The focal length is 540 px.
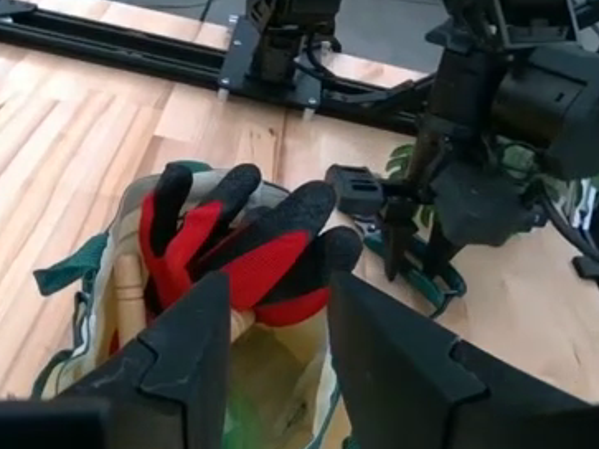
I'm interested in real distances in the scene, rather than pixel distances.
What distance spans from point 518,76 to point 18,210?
0.403 meters

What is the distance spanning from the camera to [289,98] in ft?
2.107

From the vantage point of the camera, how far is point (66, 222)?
17.42 inches

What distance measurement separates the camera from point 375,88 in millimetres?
708

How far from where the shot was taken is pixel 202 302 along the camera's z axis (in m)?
0.088

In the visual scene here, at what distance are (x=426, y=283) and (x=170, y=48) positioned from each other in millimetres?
431

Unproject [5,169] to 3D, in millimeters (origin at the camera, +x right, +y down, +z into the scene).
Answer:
(-274, -51, 467)

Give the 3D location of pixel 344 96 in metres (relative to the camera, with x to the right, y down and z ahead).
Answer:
(0.053, -0.159, 0.671)

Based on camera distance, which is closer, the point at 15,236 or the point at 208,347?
the point at 208,347

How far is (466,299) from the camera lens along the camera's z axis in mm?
507

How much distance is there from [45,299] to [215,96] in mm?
346

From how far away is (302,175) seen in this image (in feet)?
1.871

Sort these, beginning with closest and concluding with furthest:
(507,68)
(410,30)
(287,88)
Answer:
(507,68) → (287,88) → (410,30)

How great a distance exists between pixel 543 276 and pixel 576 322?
5.4 centimetres

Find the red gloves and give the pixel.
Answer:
(238, 243)

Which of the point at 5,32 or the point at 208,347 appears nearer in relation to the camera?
the point at 208,347

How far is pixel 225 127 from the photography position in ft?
1.966

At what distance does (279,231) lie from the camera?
0.241 m
